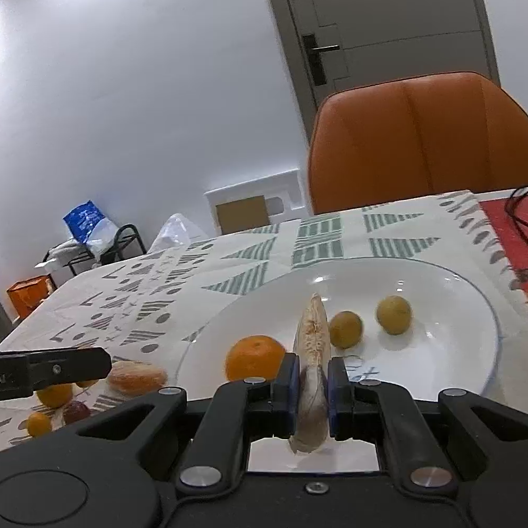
**In the camera image, which way should you not move to go from the small yellow-green fruit at x=394, y=315 toward the small orange fruit at x=52, y=400, right or left?
(a) left
(b) right**
b

**Working left-to-right across the frame, which of the small orange fruit at x=52, y=400 and the small yellow-green fruit at x=394, y=315 gets handled last, the small orange fruit at x=52, y=400 or the small yellow-green fruit at x=394, y=315?
(a) the small orange fruit
(b) the small yellow-green fruit**
b

